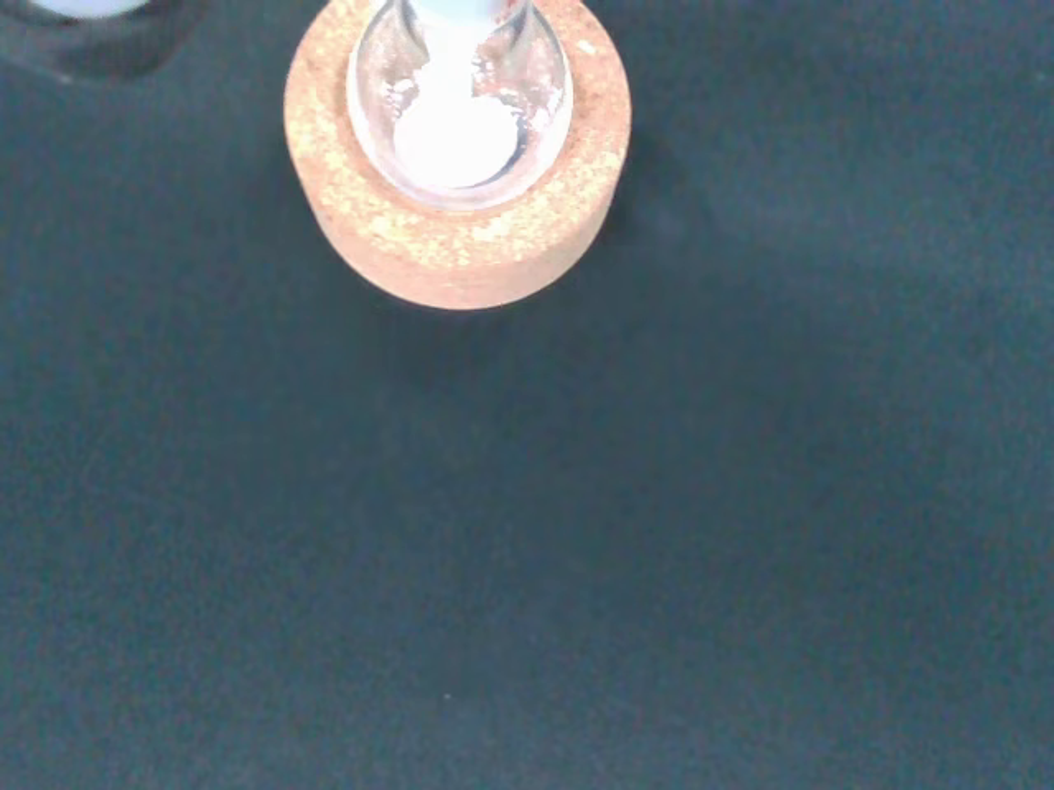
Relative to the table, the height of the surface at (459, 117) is 1.6 in.
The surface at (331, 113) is 1.2 in above the table.
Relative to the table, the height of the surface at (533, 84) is 1.5 in.
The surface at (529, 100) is 1.5 in above the table.
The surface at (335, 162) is 1.2 in above the table.
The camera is 9.4 in above the table.
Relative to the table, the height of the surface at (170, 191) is 0.0 in.
